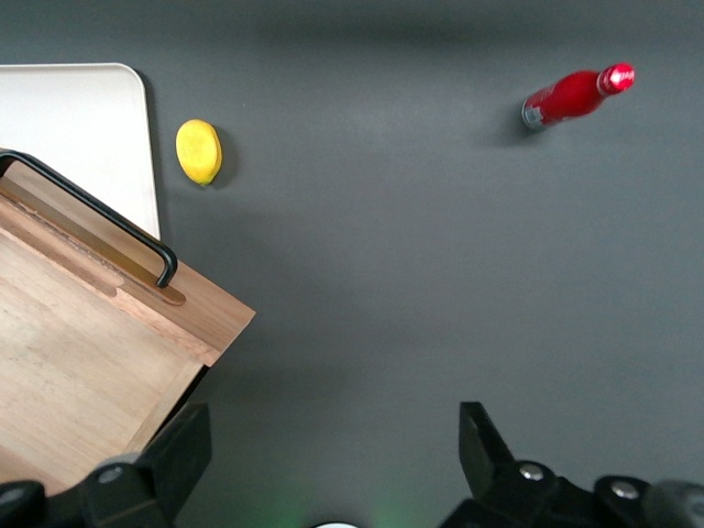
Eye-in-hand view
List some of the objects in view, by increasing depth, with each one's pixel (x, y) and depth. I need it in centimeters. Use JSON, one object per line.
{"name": "red bottle", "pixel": [579, 94], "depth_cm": 47.8}
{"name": "yellow lemon", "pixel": [198, 146], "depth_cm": 56.1}
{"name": "white tray", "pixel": [87, 122], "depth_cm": 58.1}

